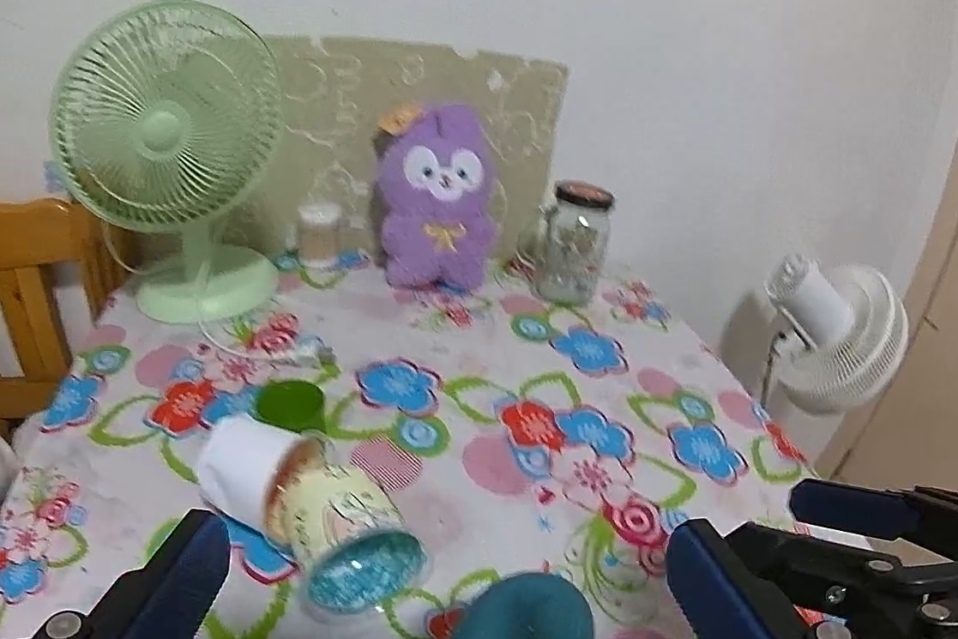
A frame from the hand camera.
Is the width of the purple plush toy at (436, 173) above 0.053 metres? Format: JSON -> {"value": true}
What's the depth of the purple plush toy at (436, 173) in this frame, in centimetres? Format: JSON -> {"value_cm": 57.7}
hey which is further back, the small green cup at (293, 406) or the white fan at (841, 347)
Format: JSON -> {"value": "white fan"}
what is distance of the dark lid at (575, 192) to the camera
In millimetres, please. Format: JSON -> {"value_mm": 568}
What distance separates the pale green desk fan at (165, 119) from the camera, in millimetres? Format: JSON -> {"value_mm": 353}
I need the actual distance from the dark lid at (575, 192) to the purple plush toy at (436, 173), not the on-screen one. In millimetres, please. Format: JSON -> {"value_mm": 159}
